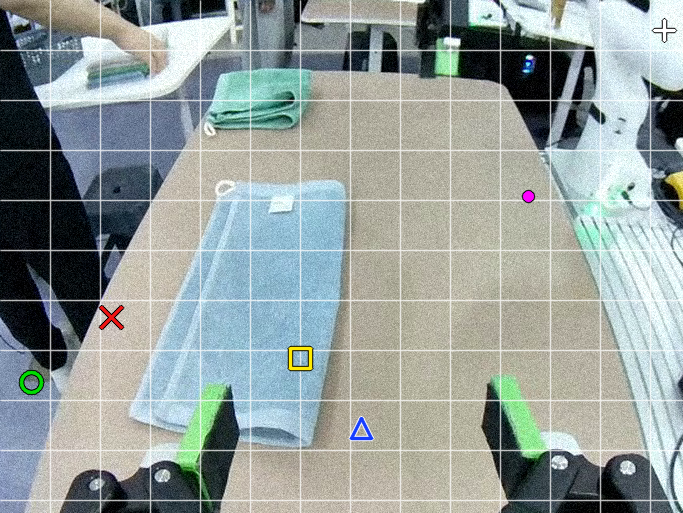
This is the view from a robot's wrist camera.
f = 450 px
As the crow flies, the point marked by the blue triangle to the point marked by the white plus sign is 72.1 centimetres.
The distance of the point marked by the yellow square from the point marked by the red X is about 23.1 centimetres.
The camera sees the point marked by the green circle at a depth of 135.1 centimetres.
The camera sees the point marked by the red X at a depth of 47.6 centimetres.
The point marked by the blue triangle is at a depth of 38.7 centimetres.
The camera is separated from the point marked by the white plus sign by 51.8 centimetres.
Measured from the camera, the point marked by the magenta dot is 62.0 centimetres away.
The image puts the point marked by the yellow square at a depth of 43.5 centimetres.
